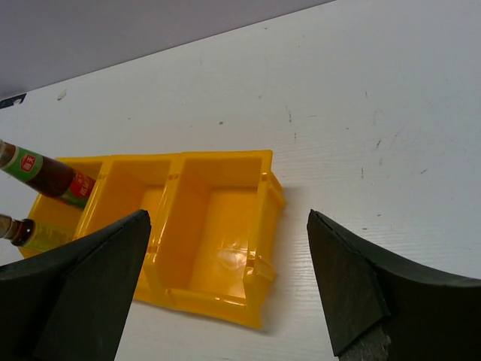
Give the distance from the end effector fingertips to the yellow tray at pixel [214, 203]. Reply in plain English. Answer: Distance from the fingertips to the yellow tray: 260 mm.
